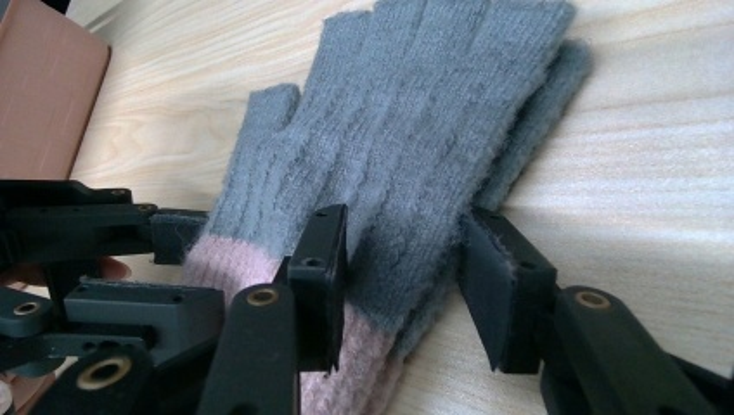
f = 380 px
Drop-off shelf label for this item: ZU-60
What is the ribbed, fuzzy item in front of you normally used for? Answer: It is normally worn to keep the hands warm.
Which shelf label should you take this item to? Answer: I should take it to the shelf labelled ZU-60.
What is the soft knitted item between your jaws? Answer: A pair of gloves
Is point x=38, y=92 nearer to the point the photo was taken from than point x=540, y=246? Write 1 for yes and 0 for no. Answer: 0
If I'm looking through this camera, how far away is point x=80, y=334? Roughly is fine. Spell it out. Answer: ten centimetres
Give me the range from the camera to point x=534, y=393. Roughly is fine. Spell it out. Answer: nine centimetres
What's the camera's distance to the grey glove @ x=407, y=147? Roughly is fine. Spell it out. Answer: eleven centimetres
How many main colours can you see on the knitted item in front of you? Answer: Two colours
